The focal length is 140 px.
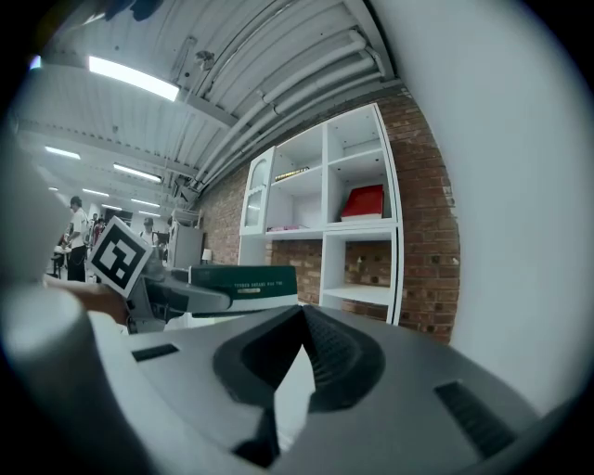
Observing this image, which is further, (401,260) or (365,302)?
(365,302)

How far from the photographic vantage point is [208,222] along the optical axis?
2571 mm

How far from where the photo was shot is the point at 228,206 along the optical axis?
6.531 ft

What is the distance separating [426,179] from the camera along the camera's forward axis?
22.87 inches

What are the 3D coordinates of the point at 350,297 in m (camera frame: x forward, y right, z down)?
(0.471, 0.182, 0.221)

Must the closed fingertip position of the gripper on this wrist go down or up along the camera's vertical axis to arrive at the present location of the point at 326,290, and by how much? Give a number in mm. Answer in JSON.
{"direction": "down", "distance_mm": 167}

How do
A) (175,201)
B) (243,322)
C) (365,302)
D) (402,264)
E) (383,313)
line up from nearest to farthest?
1. (243,322)
2. (402,264)
3. (383,313)
4. (365,302)
5. (175,201)

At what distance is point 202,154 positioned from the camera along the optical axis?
2.211 meters

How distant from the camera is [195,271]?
0.160m

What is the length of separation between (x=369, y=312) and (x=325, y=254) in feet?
1.473

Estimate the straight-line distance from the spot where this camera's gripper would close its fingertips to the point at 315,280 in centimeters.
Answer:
86.2

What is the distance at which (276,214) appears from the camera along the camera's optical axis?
90.1 cm

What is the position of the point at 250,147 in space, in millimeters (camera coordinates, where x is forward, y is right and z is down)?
(1650, -675, -1196)

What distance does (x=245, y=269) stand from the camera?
0.187 metres

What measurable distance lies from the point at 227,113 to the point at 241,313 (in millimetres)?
2336

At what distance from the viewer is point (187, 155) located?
7.138 ft

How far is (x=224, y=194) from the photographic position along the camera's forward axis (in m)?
2.218

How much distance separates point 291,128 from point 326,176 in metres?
1.239

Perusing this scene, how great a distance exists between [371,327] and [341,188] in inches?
29.33

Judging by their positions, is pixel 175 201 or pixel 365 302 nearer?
pixel 365 302

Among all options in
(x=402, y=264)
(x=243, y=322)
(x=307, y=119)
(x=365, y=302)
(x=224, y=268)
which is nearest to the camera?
(x=243, y=322)

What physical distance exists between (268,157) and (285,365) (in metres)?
1.094

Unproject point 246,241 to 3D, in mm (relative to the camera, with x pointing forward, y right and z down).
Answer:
(1027, -410, 39)

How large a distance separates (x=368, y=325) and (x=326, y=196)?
1.917ft

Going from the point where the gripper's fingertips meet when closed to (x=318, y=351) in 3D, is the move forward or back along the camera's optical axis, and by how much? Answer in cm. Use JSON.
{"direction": "back", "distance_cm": 2.7}

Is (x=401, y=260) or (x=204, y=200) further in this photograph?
(x=204, y=200)

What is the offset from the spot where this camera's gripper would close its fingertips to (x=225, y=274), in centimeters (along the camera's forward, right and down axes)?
(6.7, -9.3, -0.2)
